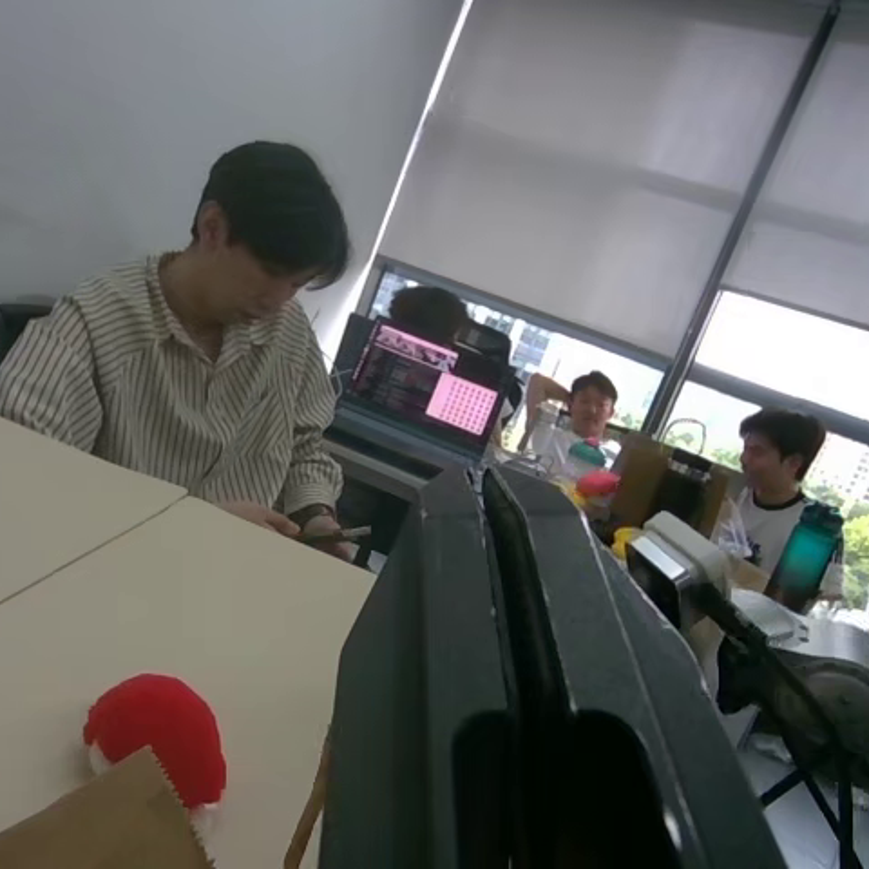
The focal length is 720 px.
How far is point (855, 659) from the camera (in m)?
0.382
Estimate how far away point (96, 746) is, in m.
0.328
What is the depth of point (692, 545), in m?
0.376
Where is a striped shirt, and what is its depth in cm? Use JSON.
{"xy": [107, 375], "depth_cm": 93.5}
